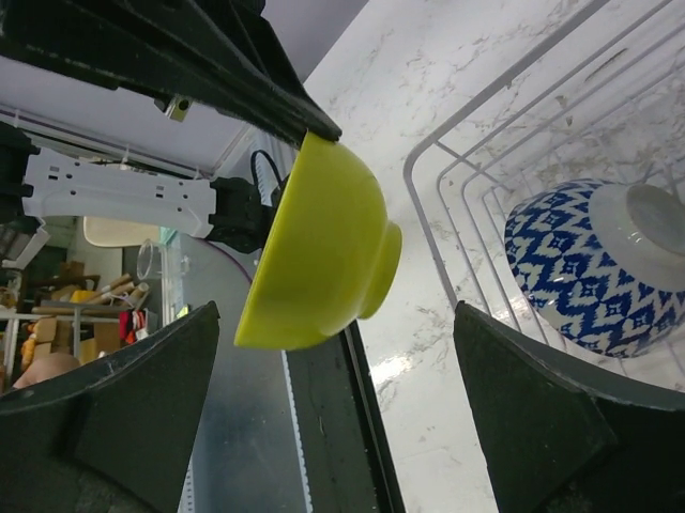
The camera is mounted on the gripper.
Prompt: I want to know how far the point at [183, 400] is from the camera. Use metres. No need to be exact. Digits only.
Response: 0.12

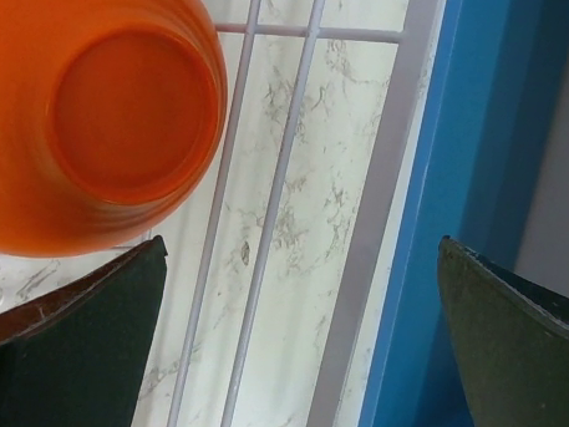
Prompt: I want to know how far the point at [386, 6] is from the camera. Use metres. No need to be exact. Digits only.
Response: 0.28

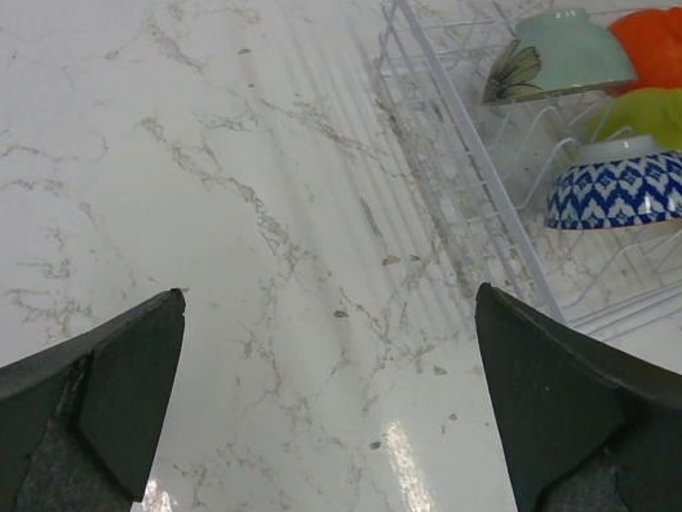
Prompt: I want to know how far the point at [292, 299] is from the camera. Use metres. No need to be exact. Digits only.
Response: 0.37

